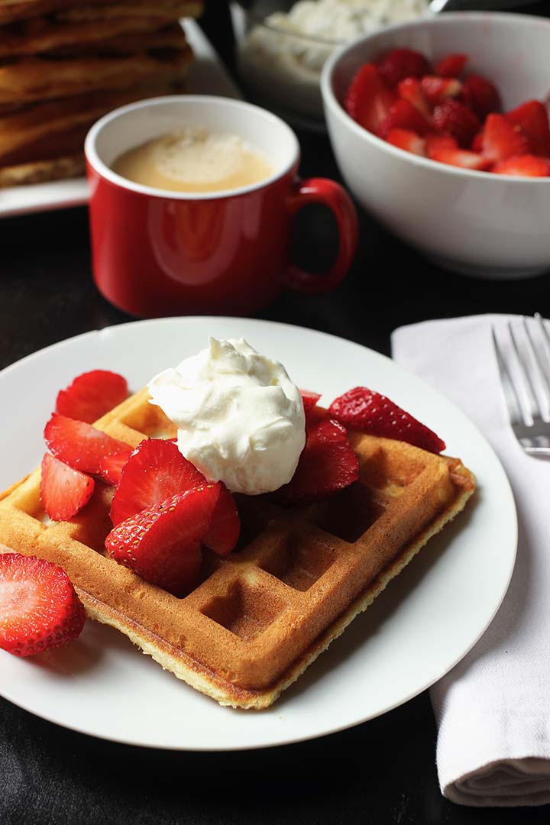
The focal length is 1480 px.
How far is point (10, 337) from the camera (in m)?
0.628
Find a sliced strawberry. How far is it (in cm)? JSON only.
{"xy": [383, 419], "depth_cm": 53.9}
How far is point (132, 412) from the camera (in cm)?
54.3
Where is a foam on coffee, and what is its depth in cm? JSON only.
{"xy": [193, 162], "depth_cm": 64.4}
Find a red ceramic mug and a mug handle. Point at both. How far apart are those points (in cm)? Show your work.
Red ceramic mug: at (204, 224), depth: about 60.3 cm
Mug handle: at (344, 233), depth: about 63.4 cm
Gap across the image: about 5.9 cm
Depth gap = 63.4 - 60.3 = 3.1 cm
Total distance = sqrt(gap across the image^2 + depth gap^2) = sqrt(5.9^2 + 3.1^2) = 6.7 cm
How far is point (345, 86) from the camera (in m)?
0.696
